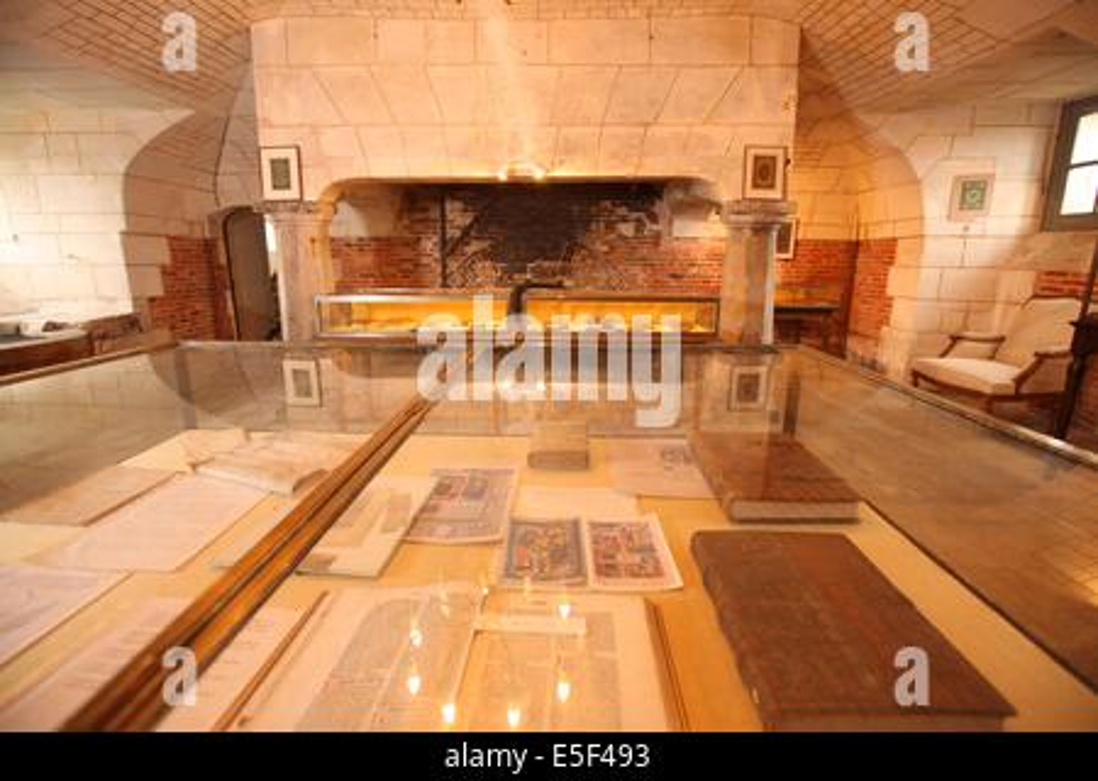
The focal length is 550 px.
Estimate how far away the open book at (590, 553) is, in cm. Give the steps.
Endpoints: (501, 557), (672, 555)
True span ≈ 30.0 cm
Span in pixels = √((672 - 501)² + (557 - 555)²) = 171 px
Depth = focal length × true span / span in pixels = 550 × 30.0 / 171 = 96.5 cm
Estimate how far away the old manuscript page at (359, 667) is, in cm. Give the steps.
Endpoints: (238, 727), (477, 592)
True span ≈ 34.8 cm
Span in pixels = √((477 - 238)² + (727 - 592)²) = 274 px
Depth = focal length × true span / span in pixels = 550 × 34.8 / 274 = 69.9 cm
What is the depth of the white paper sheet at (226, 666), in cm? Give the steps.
Endpoints: (289, 608), (181, 732)
True span ≈ 19.7 cm
Span in pixels = √((289 - 181)² + (732 - 608)²) = 164 px
Depth = focal length × true span / span in pixels = 550 × 19.7 / 164 = 66.1 cm
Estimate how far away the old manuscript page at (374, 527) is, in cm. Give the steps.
Endpoints: (297, 571), (435, 478)
True span ≈ 30.2 cm
Span in pixels = √((435 - 297)² + (571 - 478)²) = 166 px
Depth = focal length × true span / span in pixels = 550 × 30.2 / 166 = 100.1 cm
